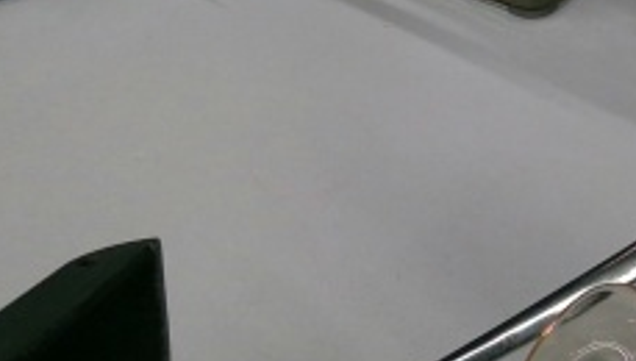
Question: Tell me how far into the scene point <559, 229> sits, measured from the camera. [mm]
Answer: 151 mm

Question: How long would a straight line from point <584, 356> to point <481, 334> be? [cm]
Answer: 2.4 cm

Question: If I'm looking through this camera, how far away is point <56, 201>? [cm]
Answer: 20.6 cm

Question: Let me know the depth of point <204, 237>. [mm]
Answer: 180 mm

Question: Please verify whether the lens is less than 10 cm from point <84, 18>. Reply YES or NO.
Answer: NO

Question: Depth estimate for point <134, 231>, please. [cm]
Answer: 18.8 cm

